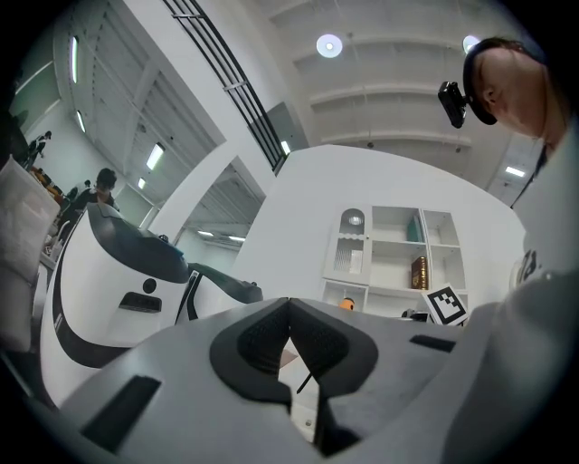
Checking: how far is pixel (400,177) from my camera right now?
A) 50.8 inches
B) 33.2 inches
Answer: A
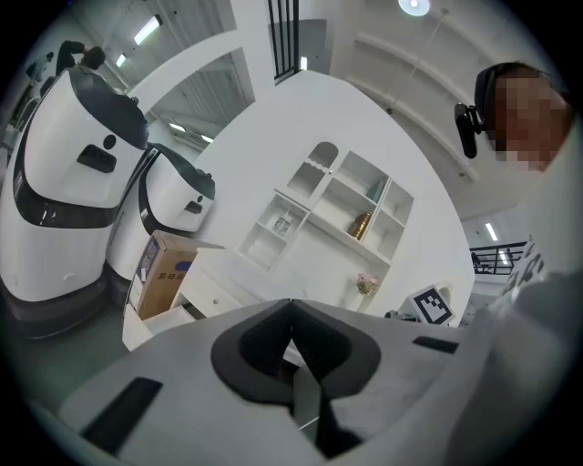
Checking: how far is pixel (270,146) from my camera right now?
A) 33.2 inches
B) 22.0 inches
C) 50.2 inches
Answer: C
